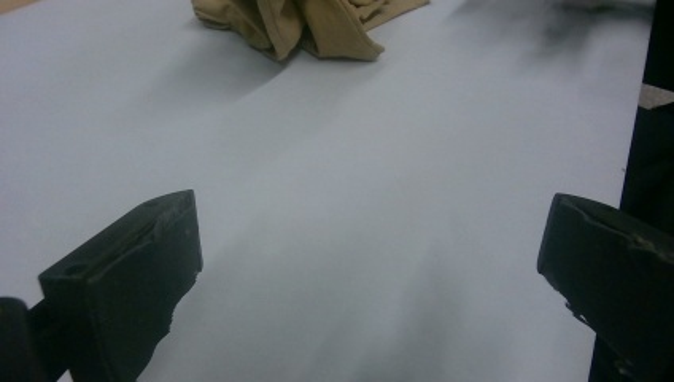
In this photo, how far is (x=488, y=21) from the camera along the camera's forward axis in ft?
1.054

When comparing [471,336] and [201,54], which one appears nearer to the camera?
[471,336]

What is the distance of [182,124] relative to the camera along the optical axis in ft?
0.714

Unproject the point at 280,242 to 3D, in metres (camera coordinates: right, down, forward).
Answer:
(-0.027, 0.026, 0.168)

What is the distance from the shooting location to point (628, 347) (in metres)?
0.065

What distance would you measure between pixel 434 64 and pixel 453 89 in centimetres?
3.4

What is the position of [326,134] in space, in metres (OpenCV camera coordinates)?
(-0.005, -0.035, 0.216)

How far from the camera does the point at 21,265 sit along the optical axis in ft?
0.523

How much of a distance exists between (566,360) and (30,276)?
235mm

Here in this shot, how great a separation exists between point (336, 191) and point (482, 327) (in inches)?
3.73

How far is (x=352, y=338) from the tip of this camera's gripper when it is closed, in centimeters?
6.2

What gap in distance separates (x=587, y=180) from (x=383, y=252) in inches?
5.25

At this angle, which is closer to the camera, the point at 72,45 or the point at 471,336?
the point at 471,336

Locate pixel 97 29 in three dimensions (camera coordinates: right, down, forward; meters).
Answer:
(-0.207, -0.140, 0.297)

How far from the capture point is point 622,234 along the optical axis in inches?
2.61

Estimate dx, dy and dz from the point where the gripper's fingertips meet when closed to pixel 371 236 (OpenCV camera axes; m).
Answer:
(0.007, 0.016, 0.059)

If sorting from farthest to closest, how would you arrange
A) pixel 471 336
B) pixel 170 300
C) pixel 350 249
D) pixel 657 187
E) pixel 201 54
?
pixel 201 54 > pixel 657 187 > pixel 350 249 > pixel 471 336 > pixel 170 300

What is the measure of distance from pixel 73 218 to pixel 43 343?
15.2cm

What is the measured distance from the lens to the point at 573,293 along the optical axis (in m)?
0.077

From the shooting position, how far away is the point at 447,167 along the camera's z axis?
0.661 feet

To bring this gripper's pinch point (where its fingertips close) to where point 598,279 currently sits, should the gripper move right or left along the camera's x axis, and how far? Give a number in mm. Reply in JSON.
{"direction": "right", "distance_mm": 44}

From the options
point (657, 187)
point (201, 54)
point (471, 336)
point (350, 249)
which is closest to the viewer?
point (471, 336)

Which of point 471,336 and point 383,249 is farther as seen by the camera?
point 383,249

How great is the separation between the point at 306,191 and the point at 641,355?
0.483 ft

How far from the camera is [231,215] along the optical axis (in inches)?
7.01

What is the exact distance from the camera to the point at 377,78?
256mm

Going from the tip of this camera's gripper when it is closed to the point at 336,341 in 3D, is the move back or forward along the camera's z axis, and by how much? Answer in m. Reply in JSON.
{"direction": "forward", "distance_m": 0.028}
